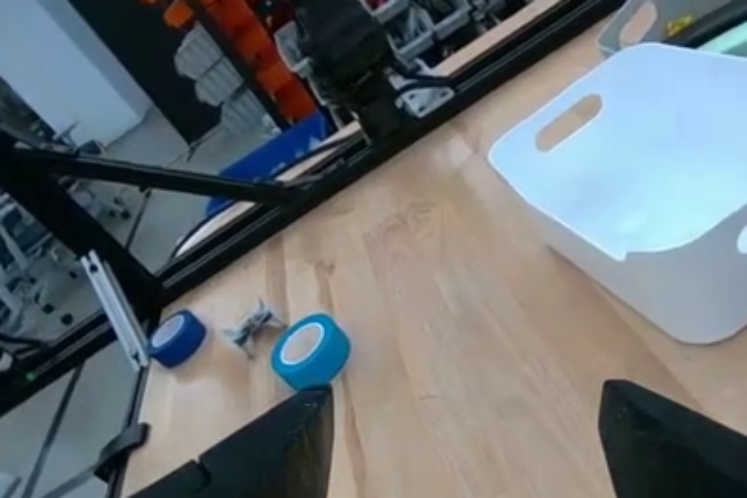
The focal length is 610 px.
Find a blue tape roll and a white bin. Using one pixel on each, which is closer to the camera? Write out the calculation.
Blue tape roll: pixel (310, 357), depth ≈ 47.1 cm
White bin: pixel (695, 193), depth ≈ 40.6 cm
Depths: 40.6 < 47.1
Closer to the camera: white bin
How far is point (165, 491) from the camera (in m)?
0.066
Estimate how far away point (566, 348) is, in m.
0.378
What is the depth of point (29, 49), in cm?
419.9
